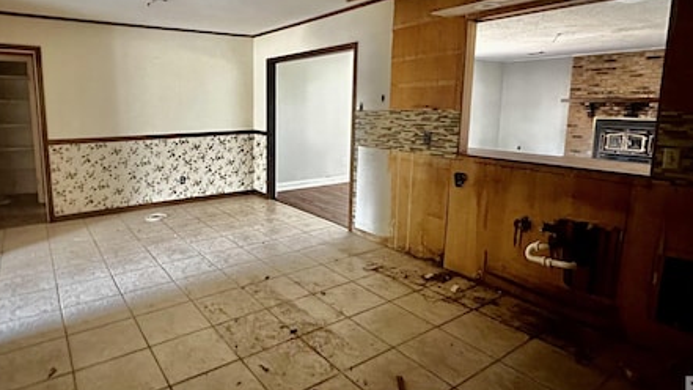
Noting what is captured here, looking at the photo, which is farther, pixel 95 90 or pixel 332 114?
pixel 332 114

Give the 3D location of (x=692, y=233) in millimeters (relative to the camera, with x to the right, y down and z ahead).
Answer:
(1689, 174, 2263)

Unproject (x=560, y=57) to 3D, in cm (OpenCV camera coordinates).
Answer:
(401, -268, 801)

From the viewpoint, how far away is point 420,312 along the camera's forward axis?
2737 millimetres

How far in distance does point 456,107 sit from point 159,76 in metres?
3.56

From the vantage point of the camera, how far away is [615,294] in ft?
8.47

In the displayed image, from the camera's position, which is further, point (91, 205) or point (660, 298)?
point (91, 205)

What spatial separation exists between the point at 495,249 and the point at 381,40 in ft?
6.67

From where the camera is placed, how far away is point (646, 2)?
11.2 feet

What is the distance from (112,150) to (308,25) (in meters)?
2.78

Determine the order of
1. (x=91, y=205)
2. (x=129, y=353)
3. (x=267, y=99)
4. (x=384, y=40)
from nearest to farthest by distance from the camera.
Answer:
1. (x=129, y=353)
2. (x=384, y=40)
3. (x=91, y=205)
4. (x=267, y=99)

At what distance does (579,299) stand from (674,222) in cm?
70

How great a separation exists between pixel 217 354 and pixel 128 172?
331 cm

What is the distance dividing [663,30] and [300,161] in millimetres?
4898

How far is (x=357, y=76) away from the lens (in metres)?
3.89

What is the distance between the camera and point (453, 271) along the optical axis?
337 cm

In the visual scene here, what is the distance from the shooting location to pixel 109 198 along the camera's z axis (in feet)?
14.5

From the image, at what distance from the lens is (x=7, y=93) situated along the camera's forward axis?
4.78 meters

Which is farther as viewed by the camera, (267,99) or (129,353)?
(267,99)

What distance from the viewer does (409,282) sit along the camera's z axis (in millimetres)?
3162

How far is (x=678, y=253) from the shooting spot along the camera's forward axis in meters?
2.31

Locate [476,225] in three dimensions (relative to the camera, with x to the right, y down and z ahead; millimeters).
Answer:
(953, 216, 3178)

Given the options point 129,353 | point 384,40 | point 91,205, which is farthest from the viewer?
point 91,205
